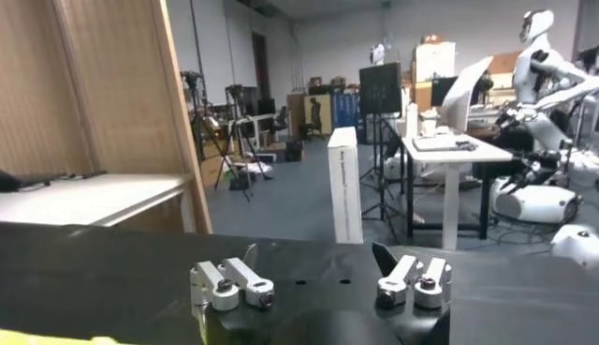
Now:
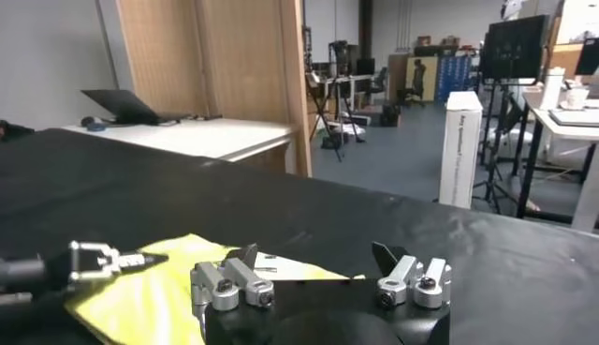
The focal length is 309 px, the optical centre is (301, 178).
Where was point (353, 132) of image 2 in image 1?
[259, 170]
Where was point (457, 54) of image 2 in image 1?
[345, 92]
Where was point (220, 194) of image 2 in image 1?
[86, 269]
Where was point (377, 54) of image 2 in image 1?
[276, 95]
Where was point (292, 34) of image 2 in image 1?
[173, 85]
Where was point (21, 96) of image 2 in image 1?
out of view
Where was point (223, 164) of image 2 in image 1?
[96, 231]
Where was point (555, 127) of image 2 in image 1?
[415, 154]
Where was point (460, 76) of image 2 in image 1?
[350, 110]
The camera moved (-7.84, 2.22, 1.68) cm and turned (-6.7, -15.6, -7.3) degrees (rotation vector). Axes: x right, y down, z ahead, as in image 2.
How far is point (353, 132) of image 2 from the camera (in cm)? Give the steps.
Same point in image 1: (259, 170)
Lens distortion: small
Without the rotation = (259, 170) rotated by (6.7, 15.6, 7.3) degrees = (347, 133)
Shift in x = 347 - 353 = -6 px, too small to triangulate
Estimated depth: about 446.0 cm
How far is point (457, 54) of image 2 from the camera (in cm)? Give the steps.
Same point in image 1: (345, 92)
Lens distortion: small
Without the rotation = (345, 92) rotated by (6.7, 15.6, 7.3) degrees = (456, 55)
Shift in x = 456 - 457 = -1 px, too small to triangulate
Estimated depth: about 655.6 cm
